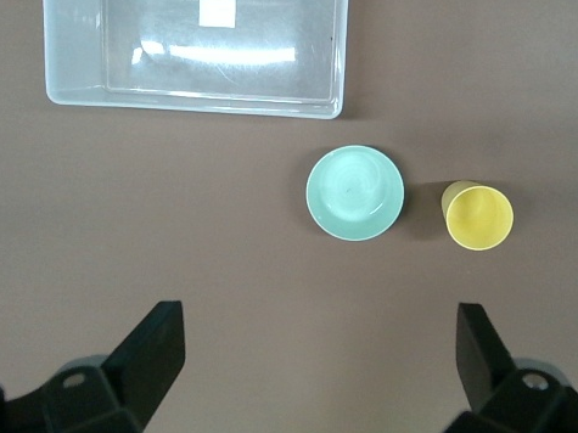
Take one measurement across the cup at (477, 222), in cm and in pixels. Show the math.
Real span ≈ 7.7 cm
Edge pixels: (477, 184), (477, 249)
Span in the image = 249 − 184 = 65 px
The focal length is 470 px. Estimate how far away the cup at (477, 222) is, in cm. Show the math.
Distance = focal length × real span / span in the image = 470 × 7.7 / 65 = 55.7 cm
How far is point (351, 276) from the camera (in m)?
0.634
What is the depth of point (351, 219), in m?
0.616
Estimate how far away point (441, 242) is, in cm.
62.8
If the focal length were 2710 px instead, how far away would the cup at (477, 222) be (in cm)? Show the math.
Distance = focal length × real span / span in the image = 2710 × 7.7 / 65 = 321.0 cm
